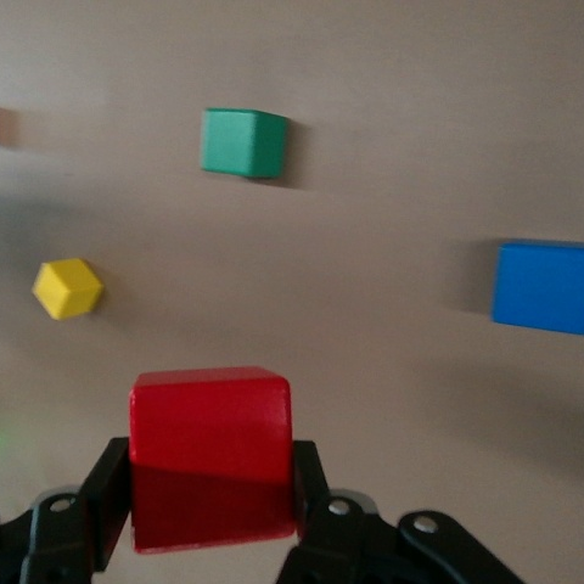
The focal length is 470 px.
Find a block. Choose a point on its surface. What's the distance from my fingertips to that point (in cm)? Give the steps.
Where the fingertips would meet: pixel (216, 465), depth ≈ 16.4 cm
Block: pixel (211, 449), depth ≈ 14.3 cm
Forward = object depth - fingertip depth = 14.3 - 16.4 = -2.1 cm
Right of the fingertips ≈ 0.0 cm
Down from the fingertips ≈ -1.2 cm
Straight-line distance = √(forward² + right² + down²) = √((-2.1)² + 0.0² + (-1.2)²) = 2.4 cm
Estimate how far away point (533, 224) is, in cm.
31.0
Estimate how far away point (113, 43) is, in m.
0.490
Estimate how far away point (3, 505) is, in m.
0.826
